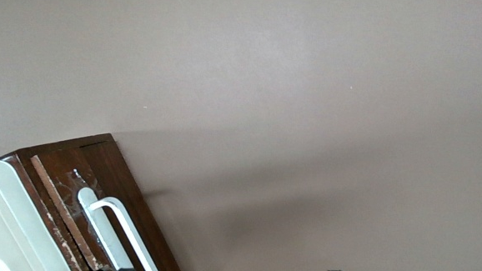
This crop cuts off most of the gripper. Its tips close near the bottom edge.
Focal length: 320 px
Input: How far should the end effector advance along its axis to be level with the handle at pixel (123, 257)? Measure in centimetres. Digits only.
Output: 21.6
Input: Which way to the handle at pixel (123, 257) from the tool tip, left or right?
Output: left
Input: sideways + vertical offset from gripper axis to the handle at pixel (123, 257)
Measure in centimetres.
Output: left by 14.4, then down by 10.9
